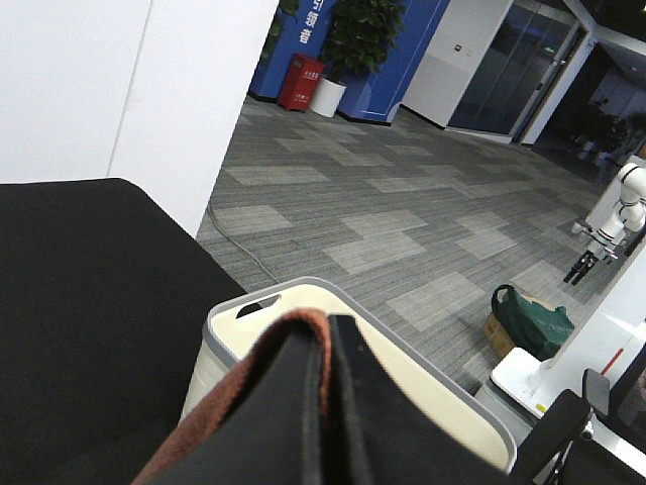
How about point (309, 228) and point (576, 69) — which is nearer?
point (309, 228)

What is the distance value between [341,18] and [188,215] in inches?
171.14

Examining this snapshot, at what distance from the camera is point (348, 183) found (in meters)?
4.039

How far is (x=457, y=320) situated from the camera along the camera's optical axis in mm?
2745

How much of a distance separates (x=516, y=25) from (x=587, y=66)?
1.282 m

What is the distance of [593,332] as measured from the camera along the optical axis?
5.802 feet

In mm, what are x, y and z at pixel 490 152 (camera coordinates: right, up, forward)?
(2469, 996, 7319)

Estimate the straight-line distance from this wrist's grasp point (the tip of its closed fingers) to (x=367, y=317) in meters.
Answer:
0.622

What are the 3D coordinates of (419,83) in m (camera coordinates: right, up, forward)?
(1.434, 1.998, 7.304)

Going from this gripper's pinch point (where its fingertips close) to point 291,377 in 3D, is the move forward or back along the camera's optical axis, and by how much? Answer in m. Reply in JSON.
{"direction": "back", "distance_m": 0.034}

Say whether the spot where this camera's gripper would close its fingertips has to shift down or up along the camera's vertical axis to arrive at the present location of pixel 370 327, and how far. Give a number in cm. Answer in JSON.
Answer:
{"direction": "down", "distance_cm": 12.5}

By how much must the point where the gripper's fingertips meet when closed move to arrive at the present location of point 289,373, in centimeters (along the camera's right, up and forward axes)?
(-0.6, 0.5, -3.2)

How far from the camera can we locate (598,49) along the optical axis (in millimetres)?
6966

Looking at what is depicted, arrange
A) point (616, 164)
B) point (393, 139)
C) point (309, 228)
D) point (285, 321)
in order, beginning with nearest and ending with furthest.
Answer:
point (285, 321) → point (309, 228) → point (393, 139) → point (616, 164)

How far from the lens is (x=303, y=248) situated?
9.163ft

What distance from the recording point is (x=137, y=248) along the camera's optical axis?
3.272 feet

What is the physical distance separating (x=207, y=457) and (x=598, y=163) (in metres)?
8.035

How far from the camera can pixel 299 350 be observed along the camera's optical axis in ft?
0.317

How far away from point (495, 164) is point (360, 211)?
381.6 cm

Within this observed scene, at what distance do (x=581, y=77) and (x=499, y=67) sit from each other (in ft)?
4.167

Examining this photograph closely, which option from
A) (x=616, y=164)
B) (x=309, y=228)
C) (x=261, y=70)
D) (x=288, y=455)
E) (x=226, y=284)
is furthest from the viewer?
(x=616, y=164)

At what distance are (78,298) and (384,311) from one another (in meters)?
1.890

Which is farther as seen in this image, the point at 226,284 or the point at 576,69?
the point at 576,69

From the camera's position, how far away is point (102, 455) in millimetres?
611

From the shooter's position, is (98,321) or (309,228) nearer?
(98,321)

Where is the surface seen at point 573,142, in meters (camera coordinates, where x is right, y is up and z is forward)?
(3.672, 1.122, 7.309)

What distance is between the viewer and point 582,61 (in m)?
7.073
